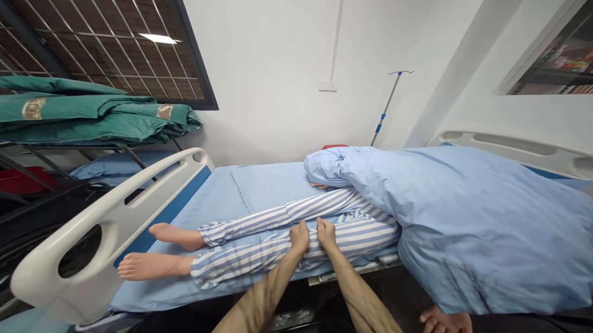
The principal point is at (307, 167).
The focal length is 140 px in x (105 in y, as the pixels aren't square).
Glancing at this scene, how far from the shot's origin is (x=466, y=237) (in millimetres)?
344

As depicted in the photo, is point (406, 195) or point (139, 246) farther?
point (139, 246)

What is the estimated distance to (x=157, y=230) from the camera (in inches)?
17.55

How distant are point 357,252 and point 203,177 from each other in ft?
3.254

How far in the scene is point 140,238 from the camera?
0.498m

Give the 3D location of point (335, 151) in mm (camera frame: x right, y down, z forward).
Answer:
(171, -127, 870)

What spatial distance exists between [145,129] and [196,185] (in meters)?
0.533

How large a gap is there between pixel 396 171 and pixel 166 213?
3.197 ft

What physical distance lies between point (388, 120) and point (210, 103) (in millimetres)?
1646

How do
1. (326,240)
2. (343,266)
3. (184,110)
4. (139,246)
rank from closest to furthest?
(343,266) < (326,240) < (139,246) < (184,110)

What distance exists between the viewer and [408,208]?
0.428 m

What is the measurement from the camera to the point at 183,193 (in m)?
0.742

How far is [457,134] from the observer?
1.317 meters

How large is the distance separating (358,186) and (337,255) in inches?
12.97

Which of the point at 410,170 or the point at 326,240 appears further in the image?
the point at 410,170

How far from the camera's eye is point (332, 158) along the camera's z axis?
0.778 metres

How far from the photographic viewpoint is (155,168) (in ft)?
2.003

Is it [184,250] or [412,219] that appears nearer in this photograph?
[412,219]

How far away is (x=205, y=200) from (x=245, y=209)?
246mm

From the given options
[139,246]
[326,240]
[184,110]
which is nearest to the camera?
[326,240]

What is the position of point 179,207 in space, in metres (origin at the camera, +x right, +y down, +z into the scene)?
(-0.625, 0.259, 0.700)

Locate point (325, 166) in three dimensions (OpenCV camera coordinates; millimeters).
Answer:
(95, -5, 770)

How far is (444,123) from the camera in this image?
1.336m
